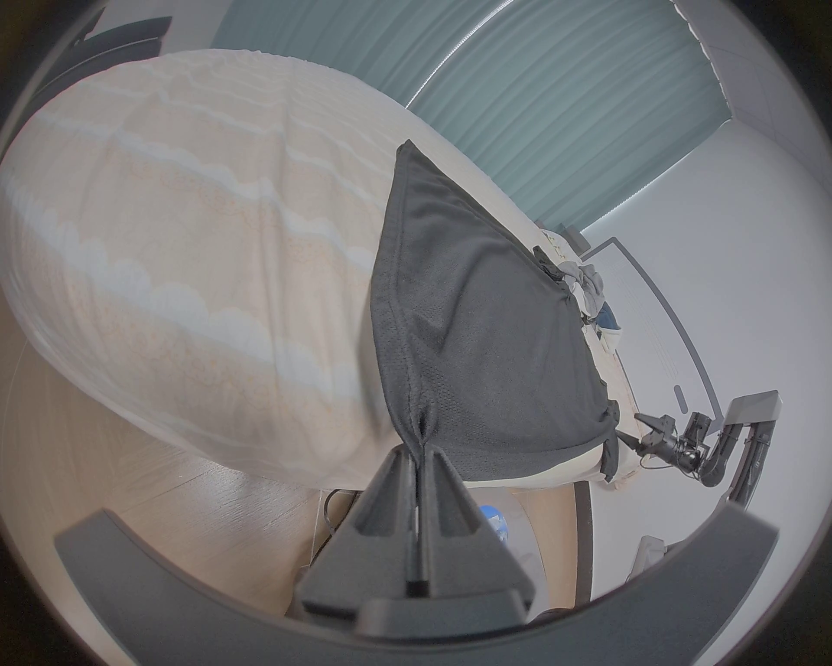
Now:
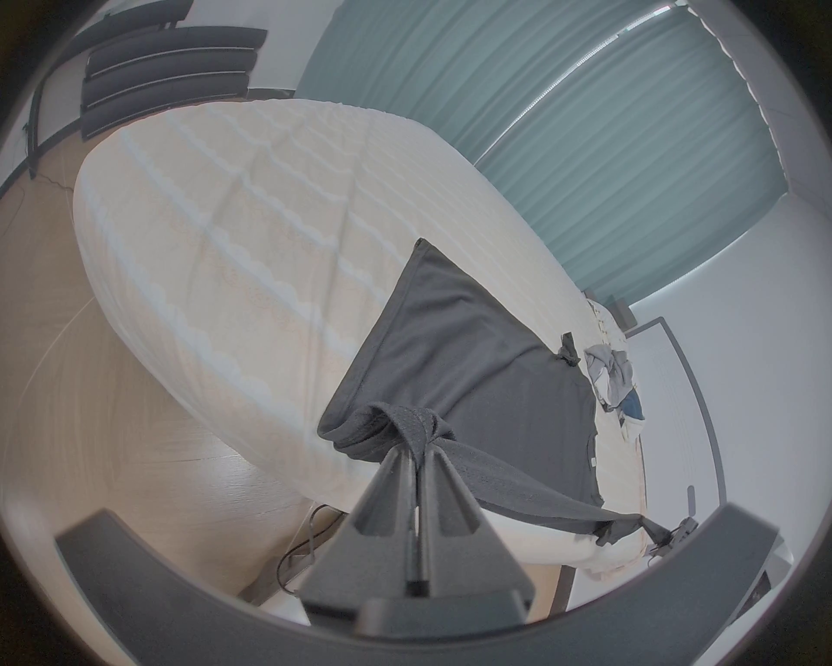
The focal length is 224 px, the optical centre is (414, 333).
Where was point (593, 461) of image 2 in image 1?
[595, 366]
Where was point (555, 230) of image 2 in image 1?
[497, 165]
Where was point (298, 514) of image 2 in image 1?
[309, 512]
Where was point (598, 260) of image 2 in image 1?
[543, 190]
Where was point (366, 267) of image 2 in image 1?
[323, 157]
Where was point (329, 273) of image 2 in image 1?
[277, 158]
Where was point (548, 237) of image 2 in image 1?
[491, 173]
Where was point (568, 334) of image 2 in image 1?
[540, 249]
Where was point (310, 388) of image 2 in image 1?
[271, 285]
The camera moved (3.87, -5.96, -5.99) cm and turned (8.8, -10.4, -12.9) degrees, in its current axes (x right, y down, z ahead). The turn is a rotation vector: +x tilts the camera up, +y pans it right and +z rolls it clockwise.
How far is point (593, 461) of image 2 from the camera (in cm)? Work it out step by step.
In image 1: (595, 366)
Lens distortion: too large to triangulate
Depth ≈ 37.7 cm
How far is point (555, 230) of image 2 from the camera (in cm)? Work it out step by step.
In image 1: (497, 165)
Lens distortion: too large to triangulate
Depth ≈ 139.3 cm
